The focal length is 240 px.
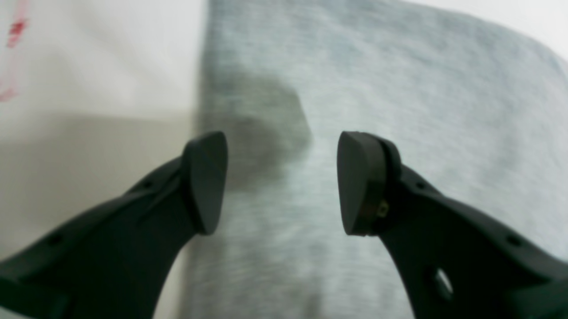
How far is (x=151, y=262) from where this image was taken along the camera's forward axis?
0.235 ft

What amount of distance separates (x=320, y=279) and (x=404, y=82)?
0.134 meters

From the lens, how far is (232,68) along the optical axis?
14.0cm

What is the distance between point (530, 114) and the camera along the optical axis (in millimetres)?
163

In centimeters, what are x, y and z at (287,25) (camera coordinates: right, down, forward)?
(-0.1, -8.2, 14.4)

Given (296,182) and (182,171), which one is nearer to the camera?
(182,171)

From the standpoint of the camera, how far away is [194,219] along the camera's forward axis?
0.089 metres

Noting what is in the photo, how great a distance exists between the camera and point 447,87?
0.156 metres

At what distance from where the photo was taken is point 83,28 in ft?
0.425

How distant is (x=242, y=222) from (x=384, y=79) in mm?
124

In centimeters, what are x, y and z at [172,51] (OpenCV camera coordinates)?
(-6.6, -6.3, 13.6)

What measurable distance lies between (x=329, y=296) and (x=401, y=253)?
3.36 inches

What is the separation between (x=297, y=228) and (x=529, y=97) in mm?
182

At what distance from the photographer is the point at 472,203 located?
6.25 inches

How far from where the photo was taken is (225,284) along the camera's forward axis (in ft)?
0.460

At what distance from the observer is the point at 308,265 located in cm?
14.6

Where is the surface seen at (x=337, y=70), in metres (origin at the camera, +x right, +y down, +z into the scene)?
(0.030, -0.056, 0.147)

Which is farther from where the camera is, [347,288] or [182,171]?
[347,288]

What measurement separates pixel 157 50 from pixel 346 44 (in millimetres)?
110

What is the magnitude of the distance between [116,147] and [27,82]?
0.187ft
